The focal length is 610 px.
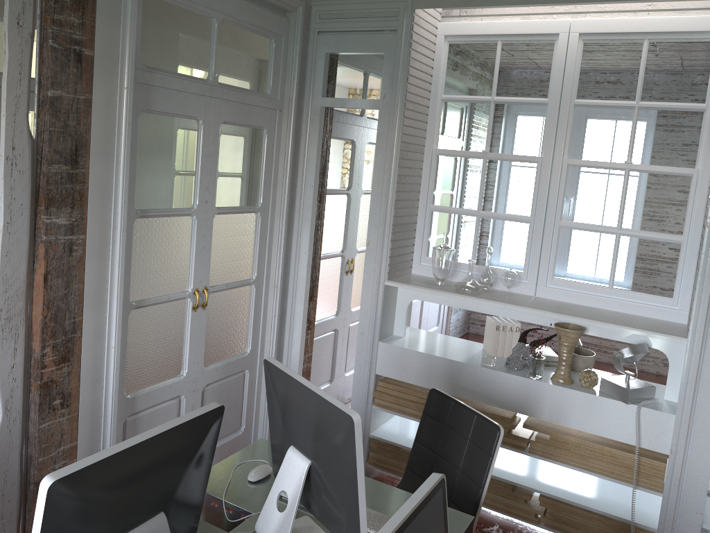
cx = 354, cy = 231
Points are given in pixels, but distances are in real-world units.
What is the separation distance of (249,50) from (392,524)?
8.67 ft

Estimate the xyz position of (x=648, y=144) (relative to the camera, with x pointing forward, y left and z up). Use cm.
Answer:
(304, -146, 43)

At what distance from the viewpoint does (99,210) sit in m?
2.45

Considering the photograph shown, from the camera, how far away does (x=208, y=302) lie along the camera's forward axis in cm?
318

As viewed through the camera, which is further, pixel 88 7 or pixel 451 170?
pixel 451 170

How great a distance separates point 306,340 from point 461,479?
65.5 inches

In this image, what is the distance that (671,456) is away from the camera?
9.00ft

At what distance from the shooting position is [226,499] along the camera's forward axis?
1.97m

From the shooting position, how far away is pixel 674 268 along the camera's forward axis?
119 inches

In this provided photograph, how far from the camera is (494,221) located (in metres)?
3.44

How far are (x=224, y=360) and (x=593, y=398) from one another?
1903mm

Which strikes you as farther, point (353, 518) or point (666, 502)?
point (666, 502)

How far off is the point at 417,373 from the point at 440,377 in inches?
5.2

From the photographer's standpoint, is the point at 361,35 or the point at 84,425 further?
the point at 361,35

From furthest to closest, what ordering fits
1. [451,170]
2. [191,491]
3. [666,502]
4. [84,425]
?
[451,170]
[666,502]
[84,425]
[191,491]

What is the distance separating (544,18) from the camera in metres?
3.26

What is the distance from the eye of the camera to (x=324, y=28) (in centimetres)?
347

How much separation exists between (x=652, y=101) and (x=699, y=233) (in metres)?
0.68

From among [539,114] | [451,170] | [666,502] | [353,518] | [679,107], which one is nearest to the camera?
[353,518]

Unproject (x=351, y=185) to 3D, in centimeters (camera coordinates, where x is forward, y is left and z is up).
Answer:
(431, 3, 33)

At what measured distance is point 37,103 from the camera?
2221mm

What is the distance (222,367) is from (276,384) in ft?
5.28

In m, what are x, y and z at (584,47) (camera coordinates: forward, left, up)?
(3.16, -1.18, 0.95)
